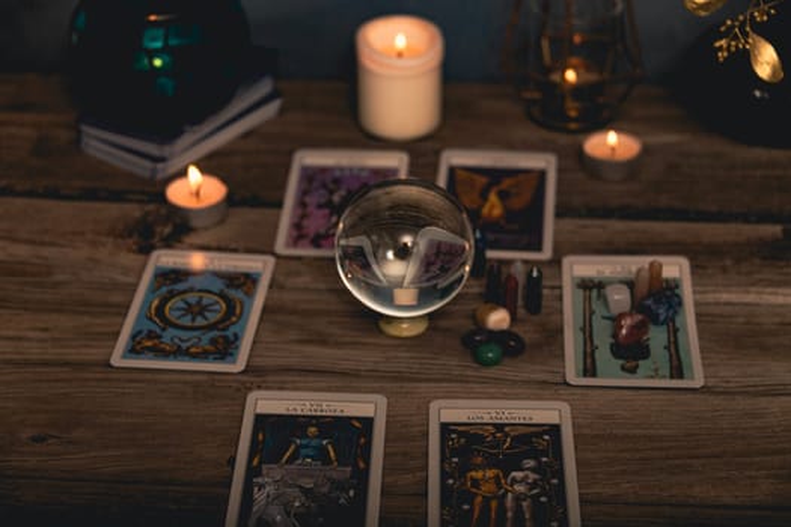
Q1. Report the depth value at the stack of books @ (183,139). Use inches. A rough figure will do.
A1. 35 in

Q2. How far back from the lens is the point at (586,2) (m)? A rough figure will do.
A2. 0.93 m

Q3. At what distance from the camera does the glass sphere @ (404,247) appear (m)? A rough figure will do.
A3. 0.74 m

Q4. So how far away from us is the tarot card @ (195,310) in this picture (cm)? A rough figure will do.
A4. 80 cm

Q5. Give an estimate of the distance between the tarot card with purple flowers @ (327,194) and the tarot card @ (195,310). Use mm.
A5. 120 mm

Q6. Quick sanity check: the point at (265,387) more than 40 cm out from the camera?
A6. yep

